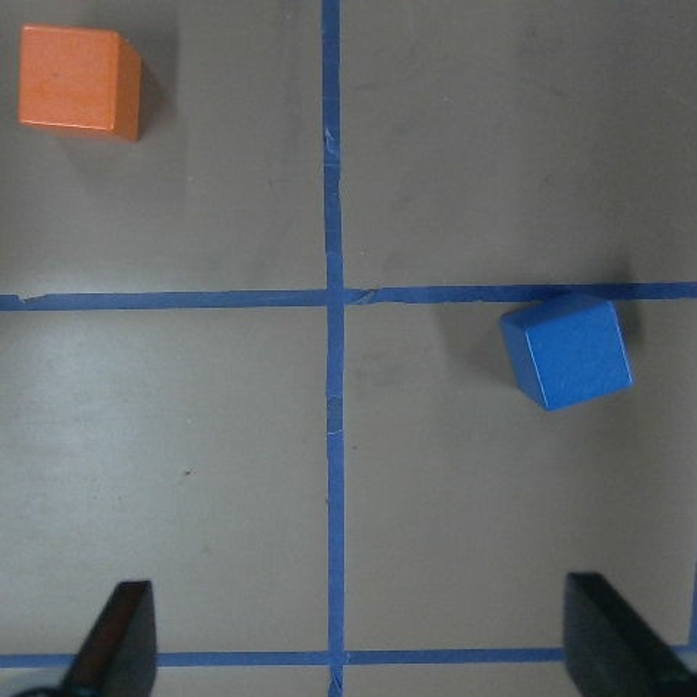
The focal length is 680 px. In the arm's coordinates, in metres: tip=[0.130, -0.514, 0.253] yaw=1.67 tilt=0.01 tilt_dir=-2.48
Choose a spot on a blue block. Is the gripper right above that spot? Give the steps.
Blue block: at (565, 344)
Spot straight below the gripper: (327, 398)
Gap right in the picture ≈ 0.124 m
Gap up in the picture ≈ 0.036 m
Picture right, in the arm's axes = (cos(yaw), sin(yaw)) = (cos(1.67), sin(1.67)) = (-0.099, 0.995)
Picture up, in the arm's axes = (-sin(yaw), cos(yaw)) = (-0.995, -0.099)
Move = gap right · picture right + gap up · picture up = 0.124 · (-0.099, 0.995) + 0.036 · (-0.995, -0.099) = (-0.048, 0.120) m
Goal = tip + move = (0.130, -0.514) + (-0.048, 0.120) = (0.082, -0.394) m
Distance to move = √((-0.048)² + 0.120²) = 0.129 m
Lined up (within 0.02 m)? 0.129 ≥ 0.02, so no
